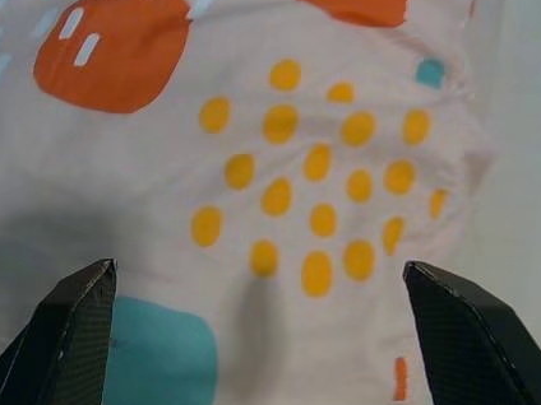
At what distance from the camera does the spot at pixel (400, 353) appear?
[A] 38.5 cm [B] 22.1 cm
[B]

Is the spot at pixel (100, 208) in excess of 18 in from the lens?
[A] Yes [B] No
[B]

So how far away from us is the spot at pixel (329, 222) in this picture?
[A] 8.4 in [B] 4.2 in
[A]

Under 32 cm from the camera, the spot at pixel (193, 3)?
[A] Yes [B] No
[A]

